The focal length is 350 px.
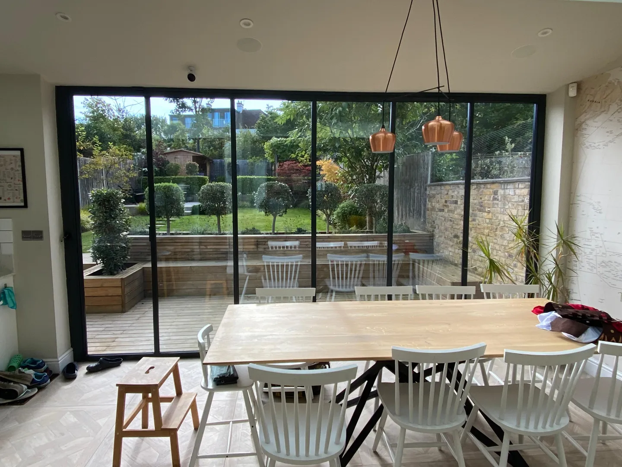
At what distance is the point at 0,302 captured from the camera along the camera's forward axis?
2883 mm

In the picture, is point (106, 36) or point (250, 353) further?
point (106, 36)

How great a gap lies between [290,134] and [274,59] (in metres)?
0.76

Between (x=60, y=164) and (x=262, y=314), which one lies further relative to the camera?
(x=60, y=164)

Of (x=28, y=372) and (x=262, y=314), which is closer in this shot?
(x=262, y=314)

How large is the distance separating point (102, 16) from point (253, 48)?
1.00 meters

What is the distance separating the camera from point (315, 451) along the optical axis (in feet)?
5.17

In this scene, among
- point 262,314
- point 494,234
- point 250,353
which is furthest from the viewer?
point 494,234

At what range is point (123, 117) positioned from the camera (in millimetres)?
3260

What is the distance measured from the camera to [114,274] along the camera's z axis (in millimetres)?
3398

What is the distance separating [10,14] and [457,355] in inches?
130

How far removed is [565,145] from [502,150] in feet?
1.69

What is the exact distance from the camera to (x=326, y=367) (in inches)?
115

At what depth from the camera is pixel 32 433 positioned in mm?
2395

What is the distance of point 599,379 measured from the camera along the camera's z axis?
1900 millimetres

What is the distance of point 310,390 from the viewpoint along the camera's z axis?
5.03ft

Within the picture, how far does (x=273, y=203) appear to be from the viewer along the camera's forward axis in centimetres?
351

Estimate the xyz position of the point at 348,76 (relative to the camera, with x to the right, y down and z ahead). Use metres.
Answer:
(0.32, -1.35, 3.05)

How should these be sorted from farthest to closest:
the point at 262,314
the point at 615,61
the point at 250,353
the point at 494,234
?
the point at 494,234
the point at 615,61
the point at 262,314
the point at 250,353

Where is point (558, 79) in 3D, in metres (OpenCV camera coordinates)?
(2.22, -1.38, 3.17)

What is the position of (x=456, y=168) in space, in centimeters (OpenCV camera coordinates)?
(149, -66, 361)

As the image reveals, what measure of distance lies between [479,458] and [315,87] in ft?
10.1

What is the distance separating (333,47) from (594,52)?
204cm
